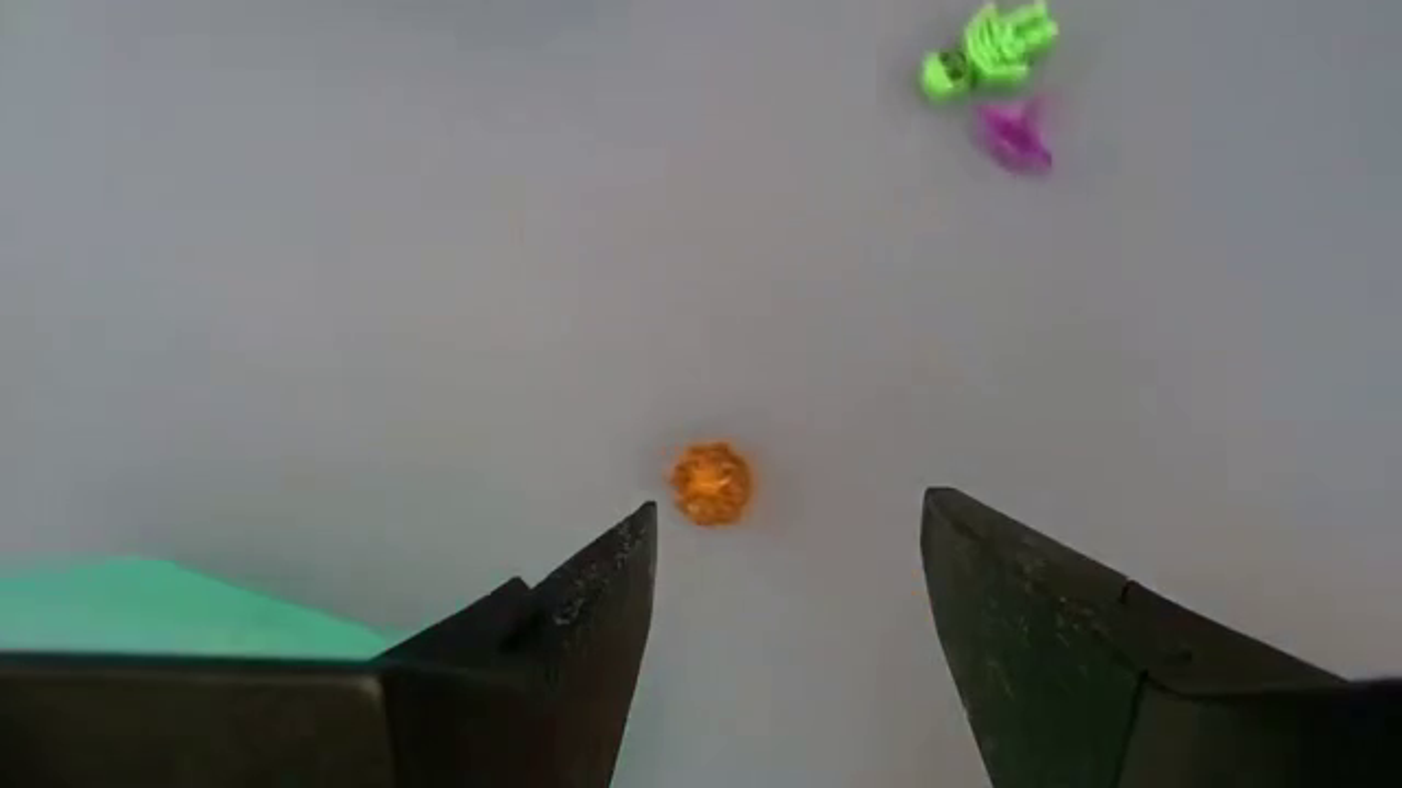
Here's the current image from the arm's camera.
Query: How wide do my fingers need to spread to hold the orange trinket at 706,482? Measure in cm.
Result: Approximately 2.2 centimeters.
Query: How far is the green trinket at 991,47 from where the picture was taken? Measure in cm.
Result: It's 18.2 centimeters away.
